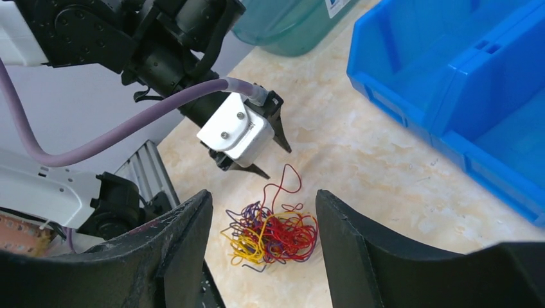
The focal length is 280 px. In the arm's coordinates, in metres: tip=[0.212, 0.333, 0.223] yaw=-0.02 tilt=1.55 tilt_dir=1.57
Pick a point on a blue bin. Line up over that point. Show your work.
Blue bin: pixel (472, 68)
Going straight down, the gripper lands at: (365, 283)
Error right in the picture ~ 0.148 m
Error up in the picture ~ 0.125 m
Picture right, in the arm's axes = (cos(yaw), sin(yaw)) = (cos(-0.02), sin(-0.02)) = (1.000, -0.020)
Picture up, in the arm's axes = (-sin(yaw), cos(yaw)) = (0.020, 1.000)
Move = error right * picture right + error up * picture up = 0.148 * (1.000, -0.020) + 0.125 * (0.020, 1.000) = (0.150, 0.122) m
Target = tip + move = (0.212, 0.333) + (0.150, 0.122) = (0.362, 0.455) m
Distance to move = sqrt(0.150**2 + 0.122**2) = 0.193 m
Lined up already (within 0.02 m)? 0.193 >= 0.02, so no
